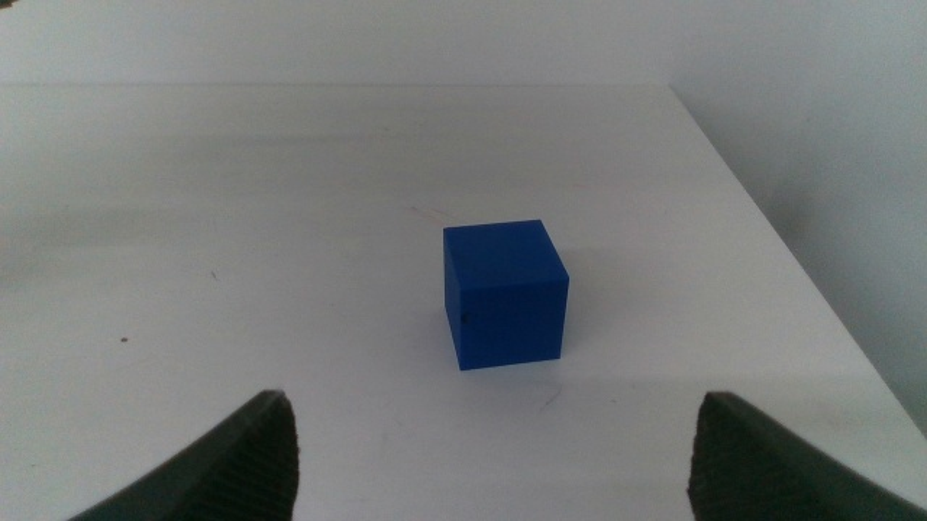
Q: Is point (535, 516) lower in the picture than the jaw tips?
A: yes
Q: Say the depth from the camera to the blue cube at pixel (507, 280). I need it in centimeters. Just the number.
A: 28.8
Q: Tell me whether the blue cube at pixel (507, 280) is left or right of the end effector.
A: right
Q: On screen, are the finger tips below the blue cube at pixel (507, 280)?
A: yes
